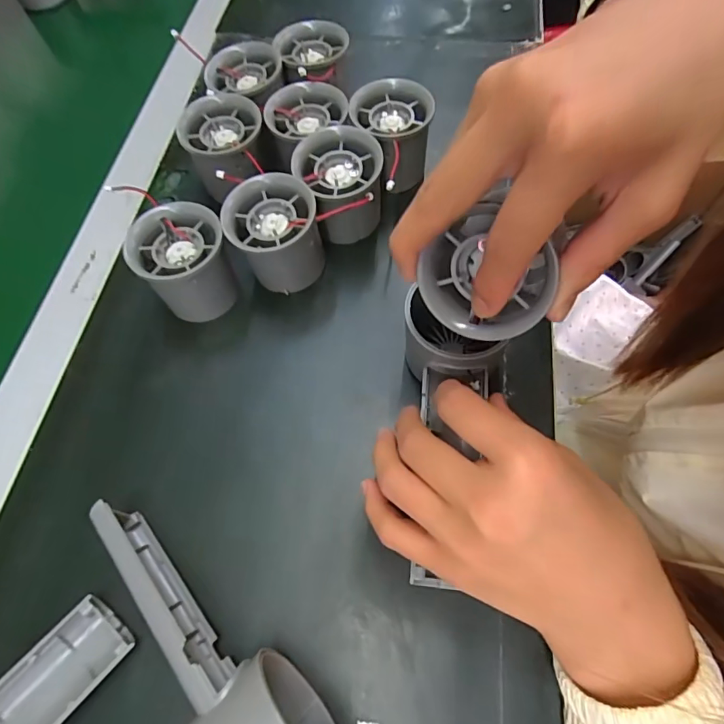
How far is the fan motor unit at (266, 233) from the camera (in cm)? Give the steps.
Edges: (273, 172), (274, 292)
True span ≈ 7.7 cm
Span in pixels = √((274 − 273)² + (292 − 172)²) = 120 px
Focal length ≈ 460 px
Distance = focal length × true span / span in pixels = 460 × 7.7 / 120 = 29.5 cm
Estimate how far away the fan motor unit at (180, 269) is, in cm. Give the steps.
Edges: (181, 201), (182, 320)
True span ≈ 7.4 cm
Span in pixels = √((182 − 181)² + (320 − 201)²) = 119 px
Distance = focal length × true span / span in pixels = 460 × 7.4 / 119 = 28.6 cm
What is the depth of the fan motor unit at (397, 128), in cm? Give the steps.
Edges: (393, 78), (393, 193)
True span ≈ 8.2 cm
Span in pixels = 193 − 78 = 115 px
Distance = focal length × true span / span in pixels = 460 × 8.2 / 115 = 32.8 cm
